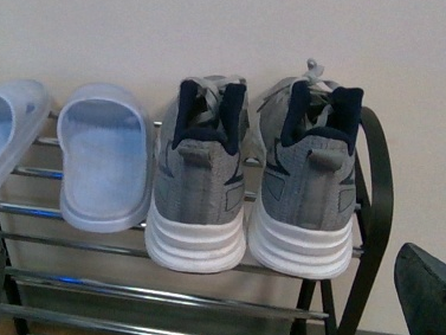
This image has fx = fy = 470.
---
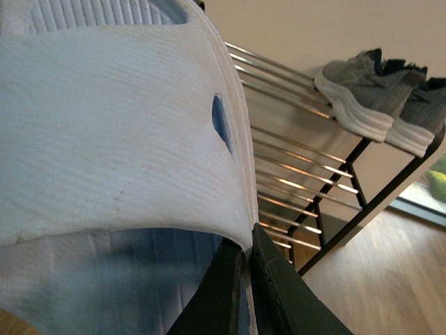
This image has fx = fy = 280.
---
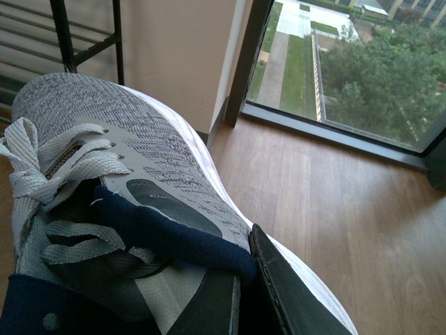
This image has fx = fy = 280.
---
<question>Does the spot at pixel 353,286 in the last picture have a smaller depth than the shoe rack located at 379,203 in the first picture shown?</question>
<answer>No</answer>
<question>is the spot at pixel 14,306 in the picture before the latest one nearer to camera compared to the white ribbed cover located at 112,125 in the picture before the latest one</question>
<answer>No</answer>
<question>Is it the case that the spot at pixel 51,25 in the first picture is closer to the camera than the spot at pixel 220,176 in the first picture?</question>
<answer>No</answer>
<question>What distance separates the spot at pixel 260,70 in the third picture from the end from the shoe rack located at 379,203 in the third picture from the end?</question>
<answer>24 cm</answer>
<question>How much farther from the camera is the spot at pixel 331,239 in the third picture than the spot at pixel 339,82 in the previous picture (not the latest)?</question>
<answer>35 cm</answer>
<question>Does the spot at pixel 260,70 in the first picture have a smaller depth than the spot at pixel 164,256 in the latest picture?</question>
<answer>No</answer>
